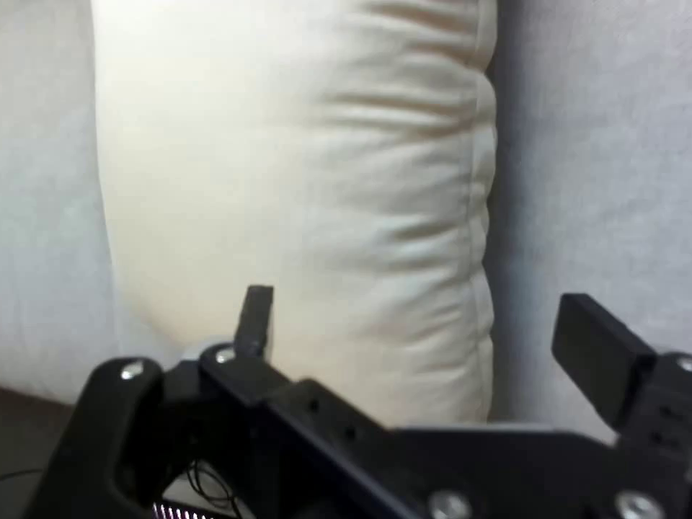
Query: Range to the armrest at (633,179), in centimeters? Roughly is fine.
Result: 25 cm from the camera.
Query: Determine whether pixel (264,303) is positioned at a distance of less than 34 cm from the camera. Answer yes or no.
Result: yes
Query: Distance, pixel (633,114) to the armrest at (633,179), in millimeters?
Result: That's roughly 29 mm.
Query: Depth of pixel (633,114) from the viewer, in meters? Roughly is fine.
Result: Around 0.24 m.
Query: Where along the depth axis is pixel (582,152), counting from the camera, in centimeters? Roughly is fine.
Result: Roughly 25 cm.
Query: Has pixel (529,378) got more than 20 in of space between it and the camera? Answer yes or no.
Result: no
